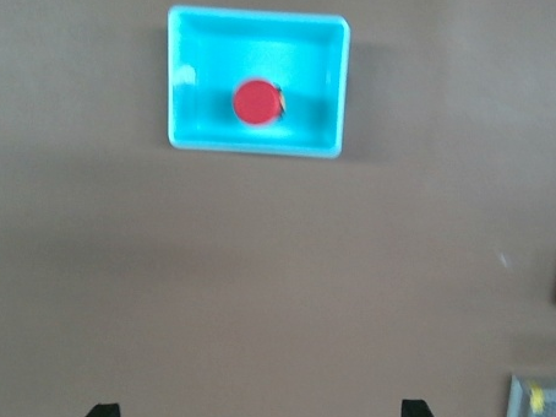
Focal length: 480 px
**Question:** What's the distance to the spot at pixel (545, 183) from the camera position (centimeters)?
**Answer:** 46.9cm

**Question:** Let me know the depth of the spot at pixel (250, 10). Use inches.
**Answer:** 17.7in

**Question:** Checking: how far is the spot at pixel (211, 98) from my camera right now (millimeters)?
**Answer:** 465mm

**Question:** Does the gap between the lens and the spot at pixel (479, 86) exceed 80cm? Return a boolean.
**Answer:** false

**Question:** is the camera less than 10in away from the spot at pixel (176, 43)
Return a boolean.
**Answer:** false

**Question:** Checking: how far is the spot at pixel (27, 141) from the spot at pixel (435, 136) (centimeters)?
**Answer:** 40.2cm

